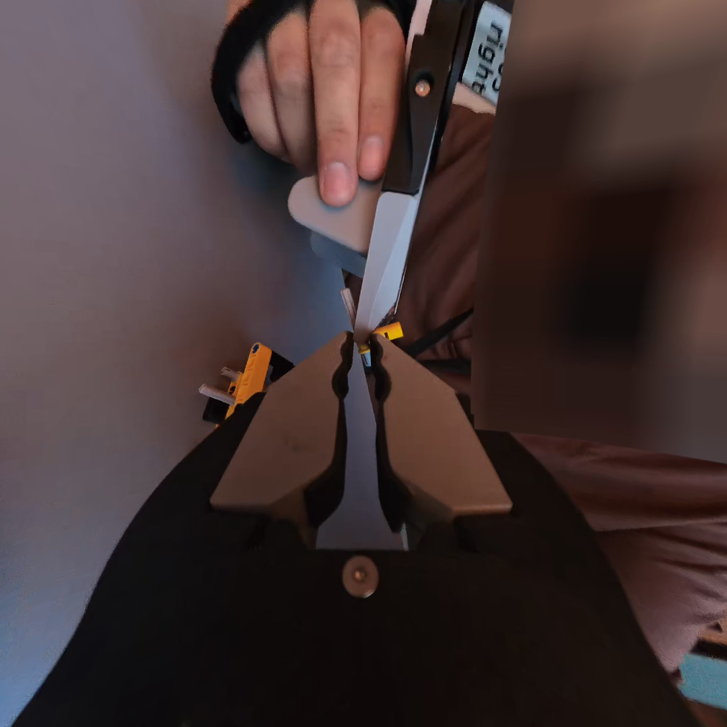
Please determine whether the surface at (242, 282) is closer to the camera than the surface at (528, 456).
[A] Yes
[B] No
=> B
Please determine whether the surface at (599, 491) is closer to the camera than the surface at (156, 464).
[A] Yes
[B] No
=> B
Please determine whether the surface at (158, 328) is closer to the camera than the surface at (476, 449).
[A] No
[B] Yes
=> A
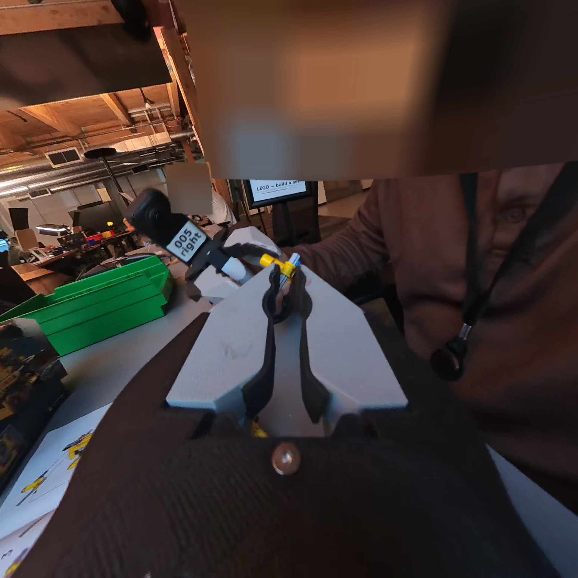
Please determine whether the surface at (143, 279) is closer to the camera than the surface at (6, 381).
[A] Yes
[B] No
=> B
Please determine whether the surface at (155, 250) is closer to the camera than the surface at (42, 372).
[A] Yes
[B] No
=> B
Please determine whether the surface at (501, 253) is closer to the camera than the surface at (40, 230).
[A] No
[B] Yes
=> B
